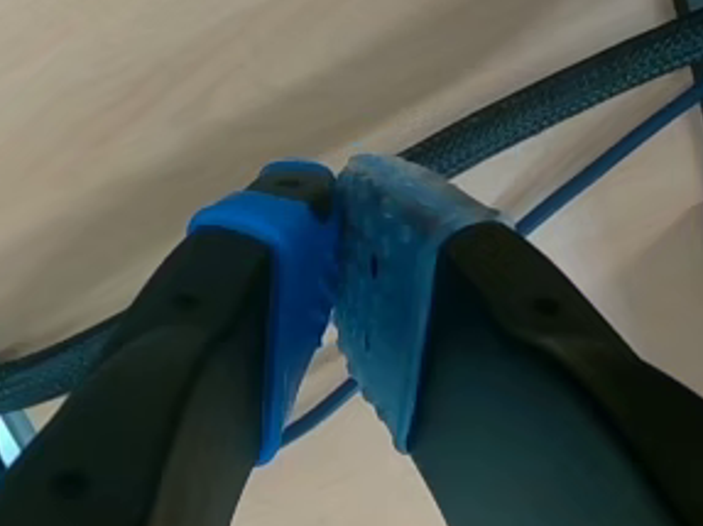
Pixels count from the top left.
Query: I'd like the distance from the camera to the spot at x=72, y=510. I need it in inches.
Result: ~2.7 in
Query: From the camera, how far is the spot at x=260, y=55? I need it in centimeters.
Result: ~27.4 cm
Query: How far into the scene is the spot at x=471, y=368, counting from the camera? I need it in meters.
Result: ~0.101 m
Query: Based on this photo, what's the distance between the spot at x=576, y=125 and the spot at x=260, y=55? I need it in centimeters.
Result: ~10.5 cm
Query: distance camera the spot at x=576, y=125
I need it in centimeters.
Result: ~31.0 cm
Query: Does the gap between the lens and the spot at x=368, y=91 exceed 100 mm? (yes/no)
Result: yes
